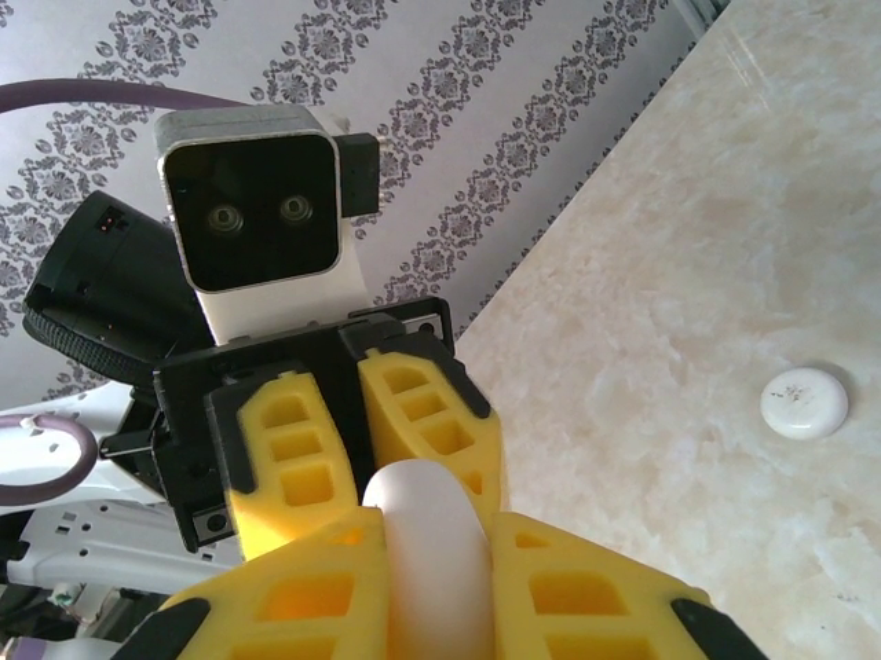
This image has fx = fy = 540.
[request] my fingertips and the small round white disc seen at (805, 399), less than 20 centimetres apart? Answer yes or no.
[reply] No.
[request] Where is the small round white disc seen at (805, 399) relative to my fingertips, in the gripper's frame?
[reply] Right by 23.6 centimetres, down by 11.5 centimetres, forward by 22.4 centimetres.
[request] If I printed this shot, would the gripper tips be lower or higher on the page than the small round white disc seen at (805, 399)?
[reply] Lower.
